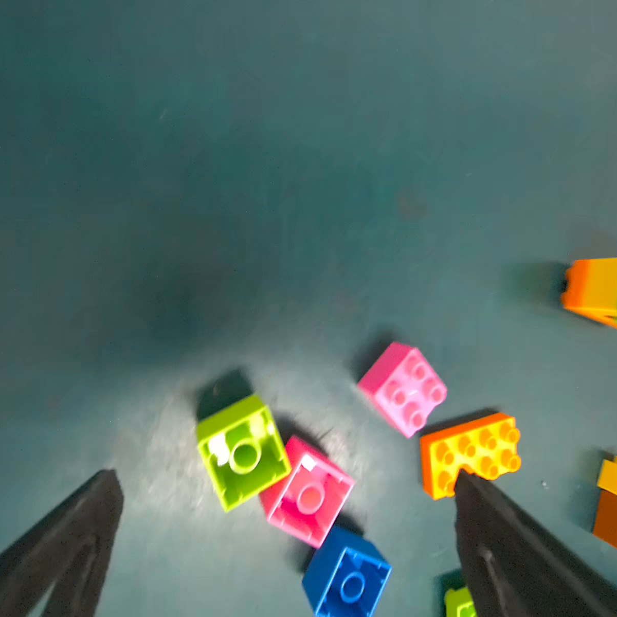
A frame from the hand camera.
Q1. Which direction, left or right, aligns the end effector with the magenta brick @ (403, 386)?
A1. Measured against the claw, the magenta brick @ (403, 386) lies right.

Q2. What is the blue brick @ (348, 573)'s position relative to the fingertips, in the tool frame? I need it in inches.
A2. The TCP reaches the blue brick @ (348, 573) after a tool-frame translation of 1.1 in to the right, 3.7 in down and 1.1 in forward.

Q3. What lateral correction lines the TCP up with the lime square brick @ (241, 451)? I need it in inches.
A3. The horizontal offset in the image from the tool tip to the lime square brick @ (241, 451) is 0.8 in to the left.

Q4. Tell me the sideways offset of the orange oblong brick @ (475, 446) relative to the end effector. I need it in inches.
A4. The lateral shift required before the jaws line up with the orange oblong brick @ (475, 446) is 4.1 in to the right.

Q5. Tool tip moves 3.3 in along its heading. Still short of the lime square brick @ (241, 451) afterwards?
A5. no

Q6. Robot, how far forward along the tool axis is the magenta brick @ (403, 386) from your fingertips? I need it in inches.
A6. The magenta brick @ (403, 386) lies ahead of the gripper tips, along the gripper axis, by 2.8 in.

